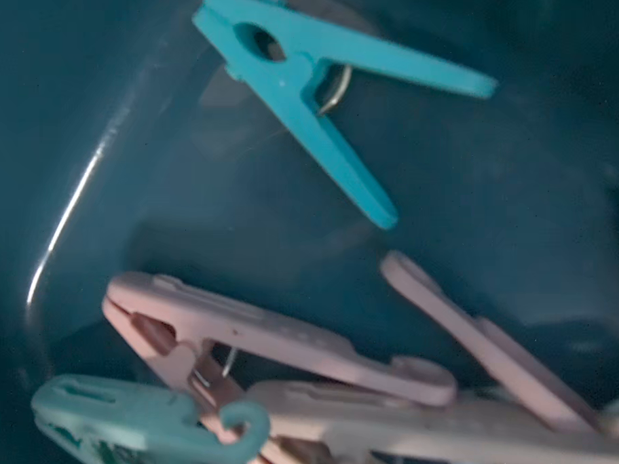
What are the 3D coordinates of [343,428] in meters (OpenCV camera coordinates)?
(0.006, 0.034, 0.088)

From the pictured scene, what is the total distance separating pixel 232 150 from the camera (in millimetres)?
98

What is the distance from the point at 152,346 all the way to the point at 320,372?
36 millimetres

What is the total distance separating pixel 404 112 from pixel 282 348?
0.159 feet

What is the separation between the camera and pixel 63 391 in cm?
10.1

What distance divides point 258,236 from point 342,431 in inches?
1.58

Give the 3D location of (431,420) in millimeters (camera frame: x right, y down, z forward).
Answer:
(21, 32, 88)

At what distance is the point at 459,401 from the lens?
93mm

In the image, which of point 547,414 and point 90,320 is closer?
point 547,414

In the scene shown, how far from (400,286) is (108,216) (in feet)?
0.221

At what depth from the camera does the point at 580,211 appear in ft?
0.305

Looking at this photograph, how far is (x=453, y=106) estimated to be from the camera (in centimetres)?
9.1

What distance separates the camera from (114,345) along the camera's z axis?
0.111 meters

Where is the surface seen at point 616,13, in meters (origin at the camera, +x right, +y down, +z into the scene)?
(0.048, -0.033, 0.085)

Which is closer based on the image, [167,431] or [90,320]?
[167,431]

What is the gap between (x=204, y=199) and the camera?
10.1 cm

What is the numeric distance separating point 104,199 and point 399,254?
67mm

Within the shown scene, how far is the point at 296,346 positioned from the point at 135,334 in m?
0.035

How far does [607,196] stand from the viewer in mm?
92

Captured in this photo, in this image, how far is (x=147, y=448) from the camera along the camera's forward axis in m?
0.090
